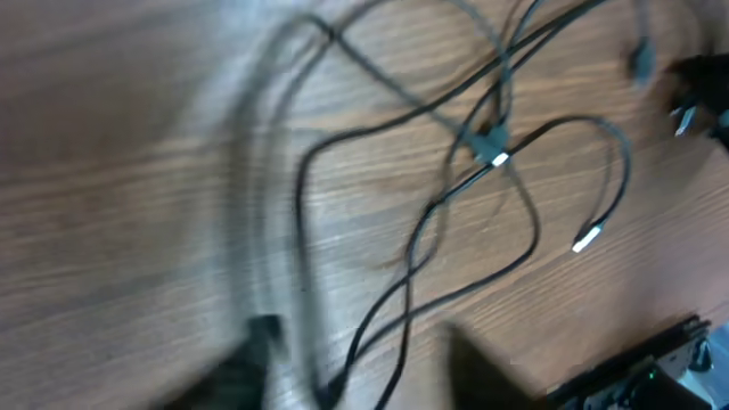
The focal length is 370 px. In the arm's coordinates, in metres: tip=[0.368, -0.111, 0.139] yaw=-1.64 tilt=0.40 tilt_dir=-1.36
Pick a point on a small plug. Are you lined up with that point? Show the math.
Small plug: pixel (641, 64)
Where the gripper would land: (271, 183)
Offset right in the image ≈ 0.310 m
Offset up in the image ≈ 0.076 m
Image right, in the arm's axes = (cos(yaw), sin(yaw)) = (cos(-1.64), sin(-1.64)) = (-0.069, -0.998)
Image up, in the arm's axes = (-sin(yaw), cos(yaw)) = (0.998, -0.069)
Move = offset right × image right + offset up × image up = 0.310 × (-0.069, -0.998) + 0.076 × (0.998, -0.069) = (0.054, -0.315) m
New position = tip + move = (0.368, -0.111) + (0.054, -0.315) = (0.422, -0.426) m
Distance to move = √(0.054² + (-0.315)²) = 0.320 m
Lined up (within 0.02 m)? 0.320 ≥ 0.02, so no
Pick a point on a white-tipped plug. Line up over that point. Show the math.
White-tipped plug: pixel (583, 239)
Where the gripper would land: (271, 183)
Offset right in the image ≈ 0.294 m
Offset up in the image ≈ -0.086 m
Image right, in the arm's axes = (cos(yaw), sin(yaw)) = (cos(-1.64), sin(-1.64)) = (-0.069, -0.998)
Image up, in the arm's axes = (-sin(yaw), cos(yaw)) = (0.998, -0.069)
Move = offset right × image right + offset up × image up = 0.294 × (-0.069, -0.998) + (-0.086) × (0.998, -0.069) = (-0.106, -0.287) m
New position = tip + move = (0.368, -0.111) + (-0.106, -0.287) = (0.262, -0.398) m
Distance to move = √((-0.106)² + (-0.287)²) = 0.306 m
Lined up before moving (within 0.02 m)? 0.306 ≥ 0.02, so no
